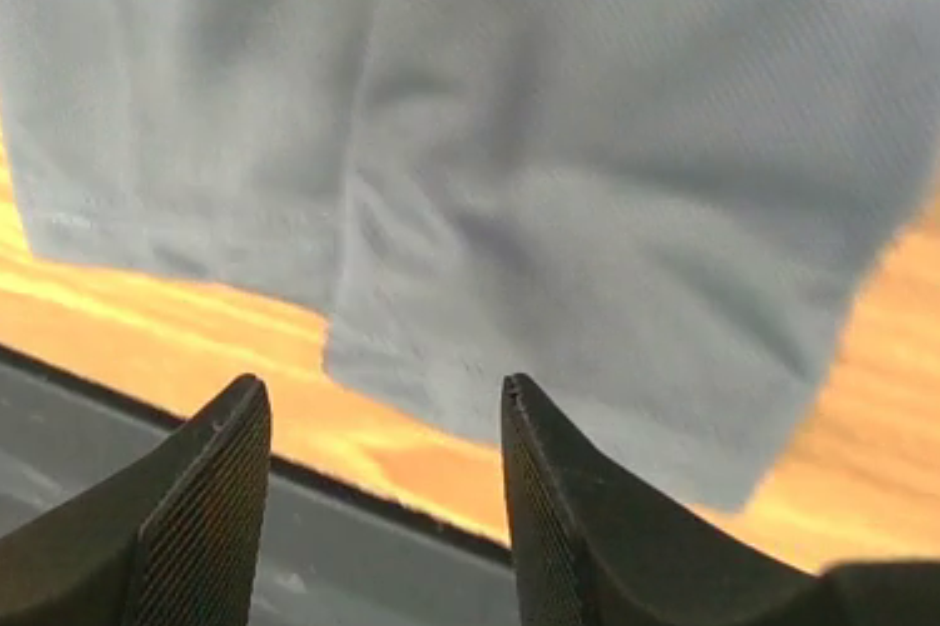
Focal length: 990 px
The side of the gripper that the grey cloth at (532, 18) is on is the right.
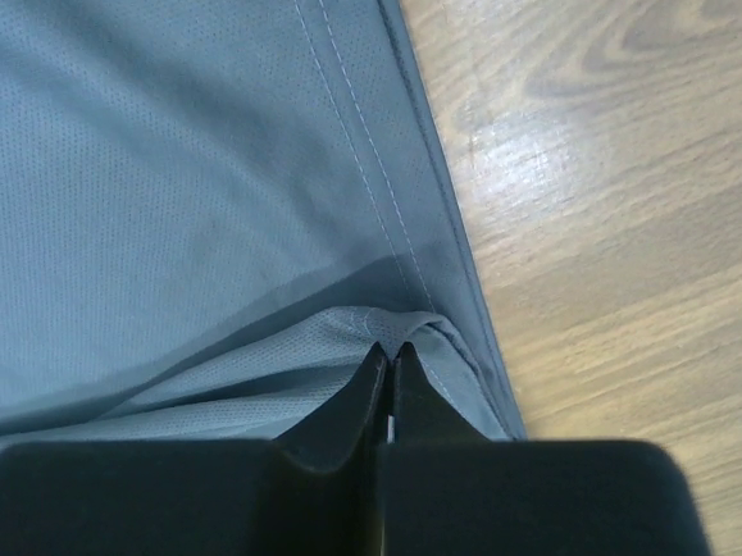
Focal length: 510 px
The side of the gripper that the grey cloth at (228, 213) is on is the left.
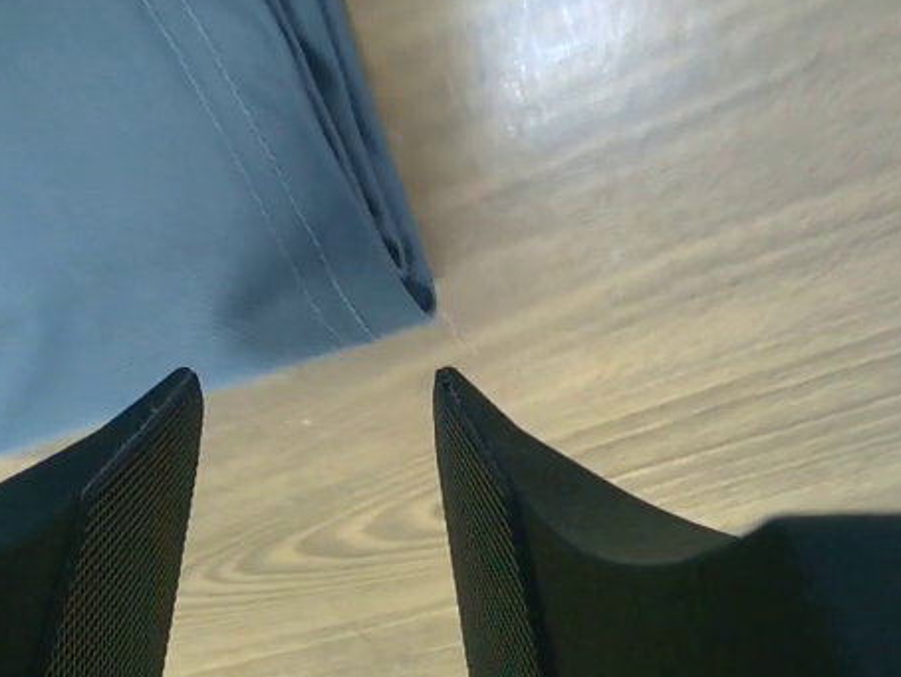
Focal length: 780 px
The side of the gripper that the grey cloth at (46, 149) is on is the left.
